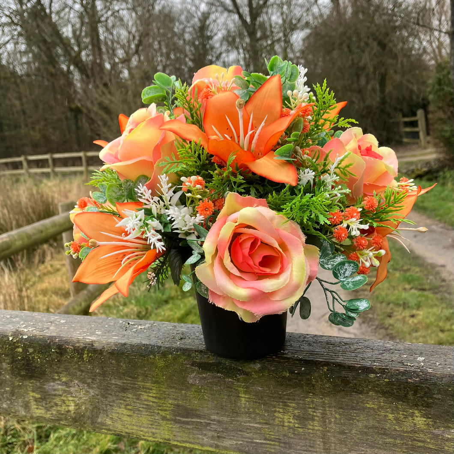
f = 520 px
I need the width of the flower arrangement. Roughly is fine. 0.32 meters
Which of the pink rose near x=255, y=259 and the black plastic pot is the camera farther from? the black plastic pot
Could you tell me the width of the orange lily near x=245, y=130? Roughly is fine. 0.11 meters
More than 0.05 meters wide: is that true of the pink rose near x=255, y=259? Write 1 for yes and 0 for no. 1
